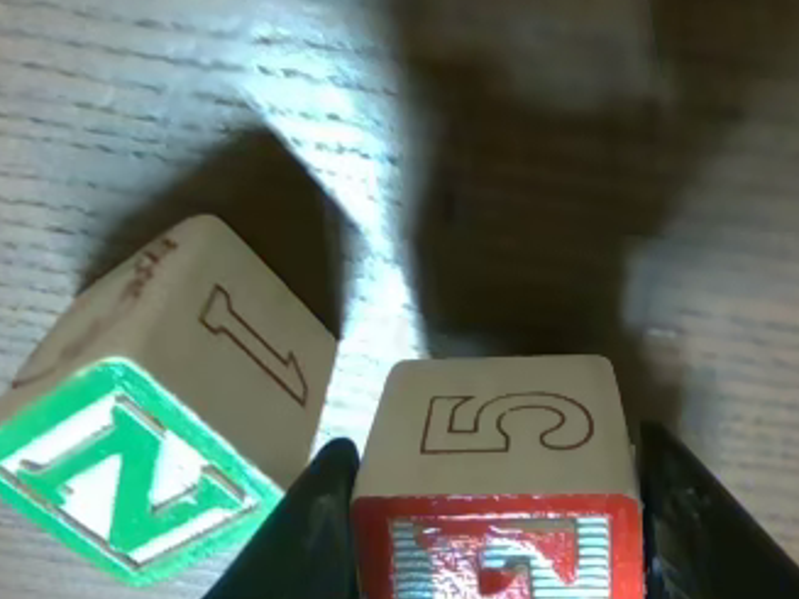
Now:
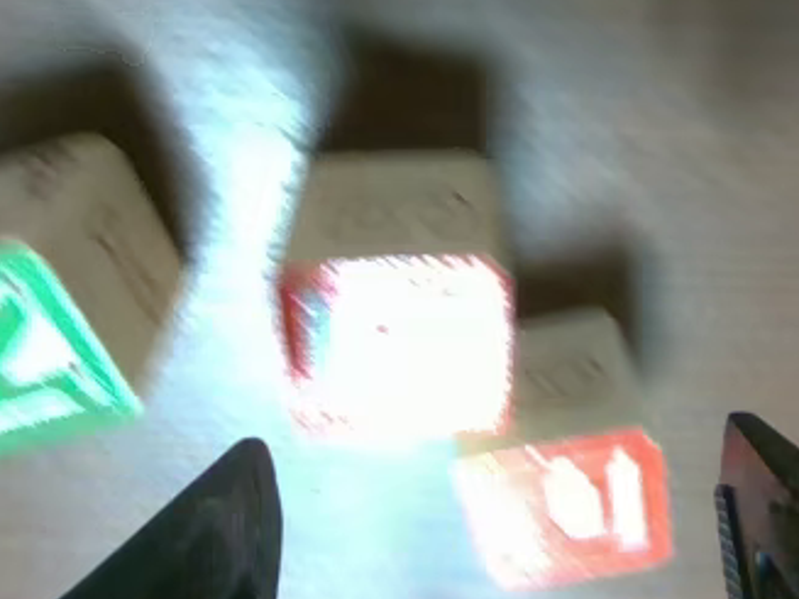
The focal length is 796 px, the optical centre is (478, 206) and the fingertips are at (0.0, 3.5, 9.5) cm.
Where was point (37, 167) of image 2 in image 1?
[146, 265]
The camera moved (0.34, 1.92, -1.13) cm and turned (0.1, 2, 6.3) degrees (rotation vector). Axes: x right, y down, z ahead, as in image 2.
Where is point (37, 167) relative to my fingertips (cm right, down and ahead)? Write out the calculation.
Same point in image 1: (146, 265)
Lens distortion: small
Corrected for the turn = (146, 265) rotated by (-0.1, -2, -6.3) degrees = (122, 305)
Parallax in y = 305 - 167 = 138 px
Pixels from centre = 305 - 206 = 99 px
Depth = (focal length · move down - pixels from centre · move ahead) / parallax = (796 · 1.92 - 99 · (-1.13)) / 138 = (1528.32 - (-111.87)) / 138 = 1640.19 / 138 = 11.9 cm
Right of the camera = (x - centre x) · depth / focal length = (37 - 478) · 11.9 / 796 = -6.6 cm
Down from the camera = (y - centre y) · depth / focal length = (167 - 206) · 11.9 / 796 = -0.6 cm
Offset = (right, down, depth) - fingertips = (-6.6, -0.6, 11.9) - (0.0, 3.5, 9.5) = (-6.6, -4.1, 2.4) cm
Would closing now pinch that exact spot? no
